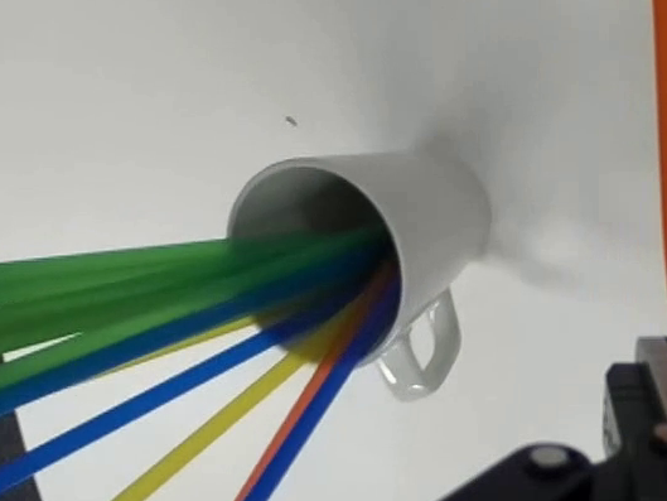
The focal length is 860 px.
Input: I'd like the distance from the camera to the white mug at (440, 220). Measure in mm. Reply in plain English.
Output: From the viewpoint of this photo, the white mug at (440, 220) is 367mm away.
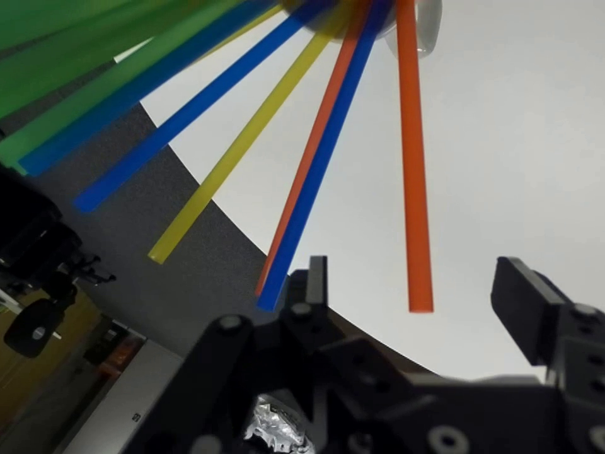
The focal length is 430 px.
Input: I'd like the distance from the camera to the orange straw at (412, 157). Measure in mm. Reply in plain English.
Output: From the viewpoint of this photo, the orange straw at (412, 157) is 158mm away.
